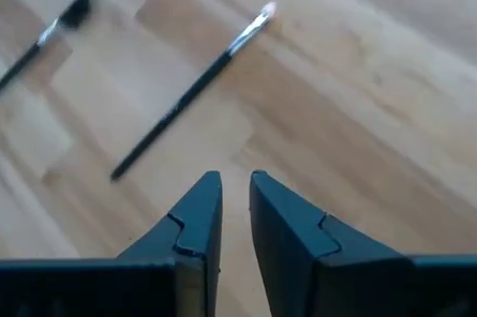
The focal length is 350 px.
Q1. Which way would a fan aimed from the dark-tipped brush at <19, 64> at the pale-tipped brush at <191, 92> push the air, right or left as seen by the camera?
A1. right

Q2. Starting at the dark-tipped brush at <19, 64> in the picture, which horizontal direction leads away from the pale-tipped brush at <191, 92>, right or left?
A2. left

